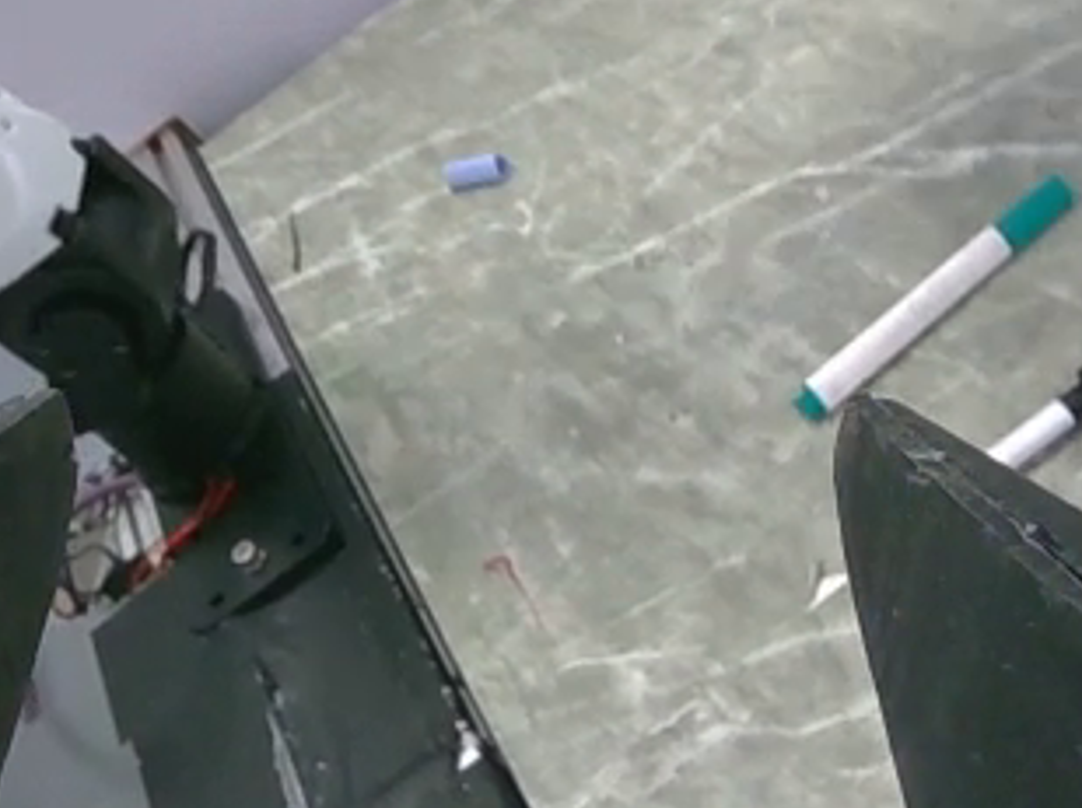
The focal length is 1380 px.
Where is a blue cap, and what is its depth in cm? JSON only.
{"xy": [1034, 215], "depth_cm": 47.9}
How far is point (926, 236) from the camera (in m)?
0.505
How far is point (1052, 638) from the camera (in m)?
0.091
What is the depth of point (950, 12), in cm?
57.9
